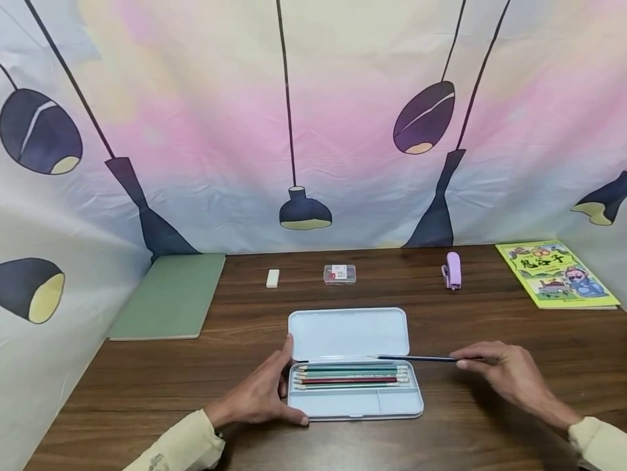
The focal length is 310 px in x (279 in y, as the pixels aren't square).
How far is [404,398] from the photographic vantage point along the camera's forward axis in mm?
462

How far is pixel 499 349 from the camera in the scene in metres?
0.42

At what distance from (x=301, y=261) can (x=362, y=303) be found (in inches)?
7.62

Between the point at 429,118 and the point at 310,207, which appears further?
the point at 310,207

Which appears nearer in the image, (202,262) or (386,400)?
(386,400)

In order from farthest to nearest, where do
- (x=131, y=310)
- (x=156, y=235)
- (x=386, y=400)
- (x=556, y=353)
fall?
(x=156, y=235) → (x=131, y=310) → (x=556, y=353) → (x=386, y=400)

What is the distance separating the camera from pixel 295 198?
60.1 cm

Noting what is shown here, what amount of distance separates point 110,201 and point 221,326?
1.101ft

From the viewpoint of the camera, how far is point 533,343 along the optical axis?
52.4 centimetres

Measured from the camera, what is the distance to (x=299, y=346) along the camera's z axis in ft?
1.72

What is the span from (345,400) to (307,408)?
5.8 cm

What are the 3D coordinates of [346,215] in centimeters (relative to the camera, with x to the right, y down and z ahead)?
(6.9, -4.6, 65.5)

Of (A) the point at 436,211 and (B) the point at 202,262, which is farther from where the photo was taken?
(B) the point at 202,262

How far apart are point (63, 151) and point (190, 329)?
398mm

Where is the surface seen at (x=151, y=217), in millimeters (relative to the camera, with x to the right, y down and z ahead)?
(-342, -42, 645)

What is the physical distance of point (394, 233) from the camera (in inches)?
28.53

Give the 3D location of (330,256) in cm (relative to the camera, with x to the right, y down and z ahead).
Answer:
(4.1, 5.7, 76.1)

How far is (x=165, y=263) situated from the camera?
75.7 centimetres

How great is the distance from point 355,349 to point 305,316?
0.334ft

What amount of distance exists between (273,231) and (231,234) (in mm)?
99

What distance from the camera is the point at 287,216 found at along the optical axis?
64.2 cm

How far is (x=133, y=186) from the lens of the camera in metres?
0.57

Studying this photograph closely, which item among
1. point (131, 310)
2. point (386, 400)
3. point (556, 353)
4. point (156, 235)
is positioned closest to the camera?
point (386, 400)
